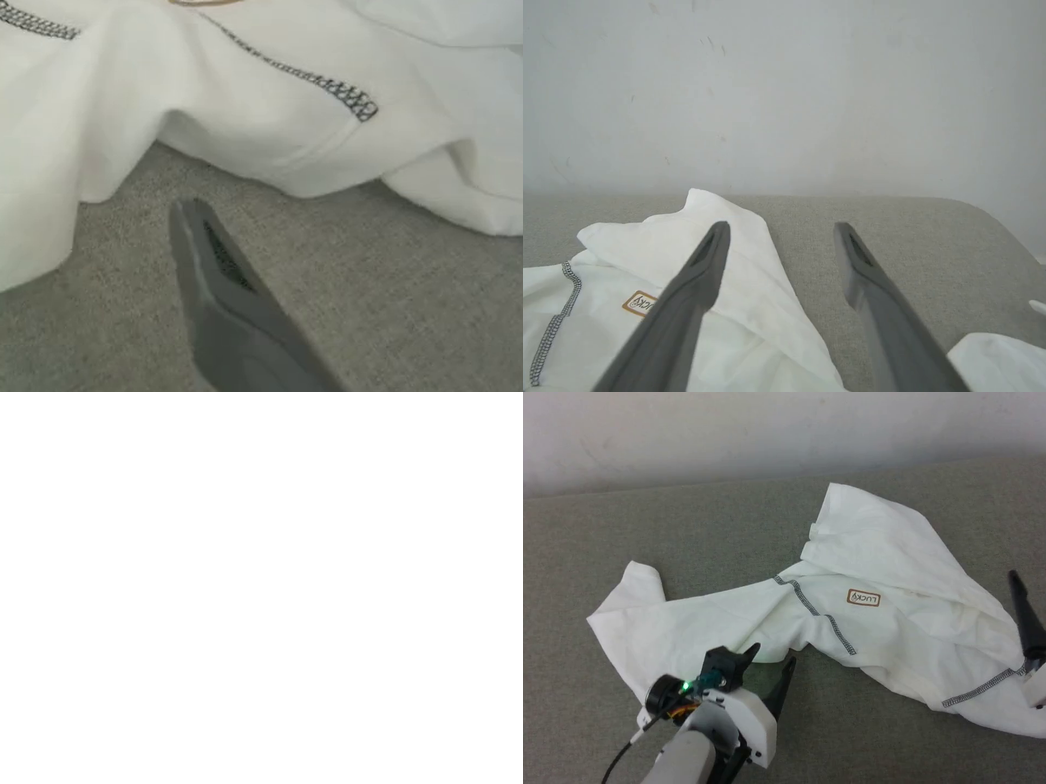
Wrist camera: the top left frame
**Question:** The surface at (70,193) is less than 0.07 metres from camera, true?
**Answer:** No.

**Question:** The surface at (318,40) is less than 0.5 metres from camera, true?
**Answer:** Yes.

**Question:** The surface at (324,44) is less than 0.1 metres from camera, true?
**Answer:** No.

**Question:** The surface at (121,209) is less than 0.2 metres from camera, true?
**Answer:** Yes.

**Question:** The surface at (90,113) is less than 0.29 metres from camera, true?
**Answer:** Yes.

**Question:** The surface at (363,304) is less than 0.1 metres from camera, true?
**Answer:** No.

